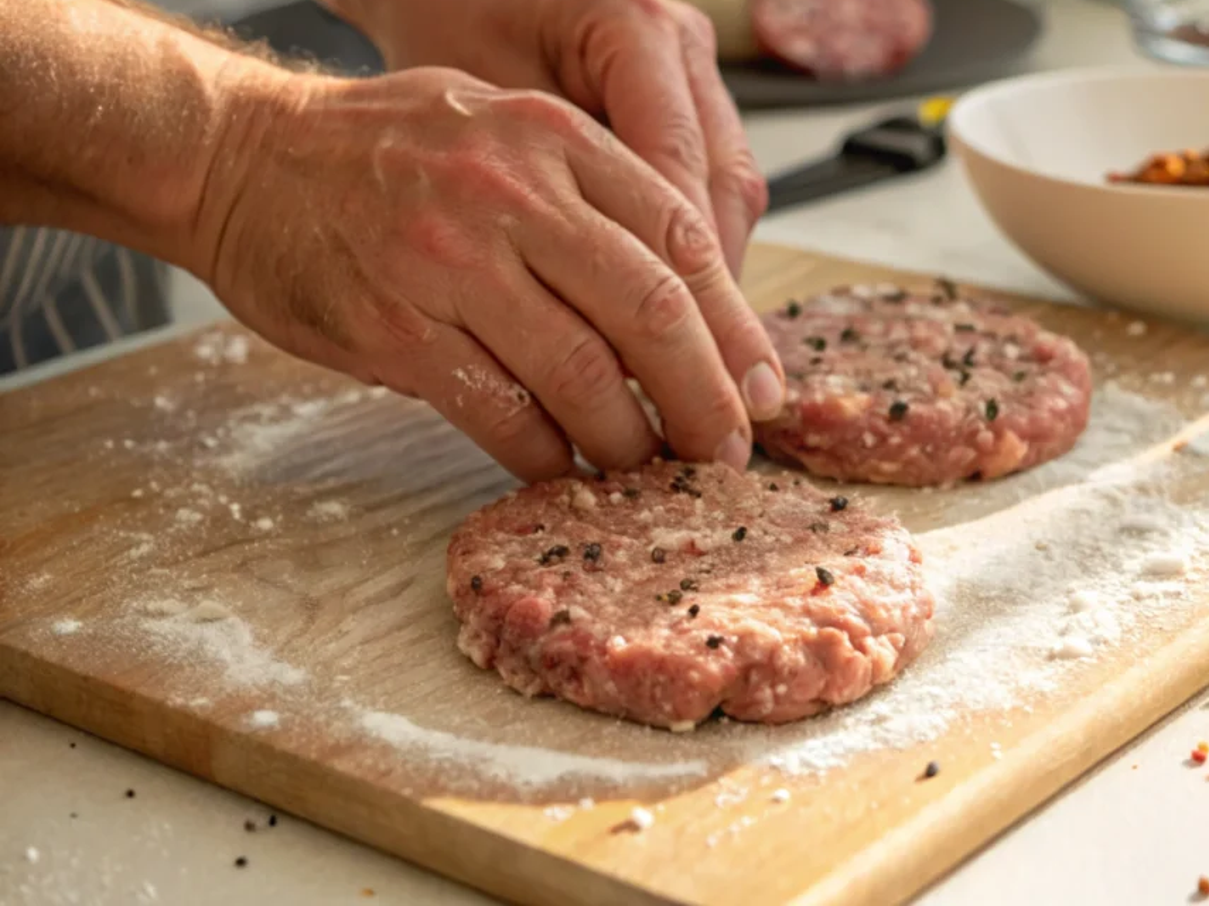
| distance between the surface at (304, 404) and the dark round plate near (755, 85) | 0.298 meters |
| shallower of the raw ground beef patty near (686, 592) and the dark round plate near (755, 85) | the raw ground beef patty |
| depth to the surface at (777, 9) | 1.000 meters |
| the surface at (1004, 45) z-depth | 1.000 meters |
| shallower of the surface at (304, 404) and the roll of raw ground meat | the surface at (304, 404) |
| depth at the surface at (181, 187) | 0.671 meters |
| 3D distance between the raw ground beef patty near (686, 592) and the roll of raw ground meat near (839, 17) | 0.416 meters |
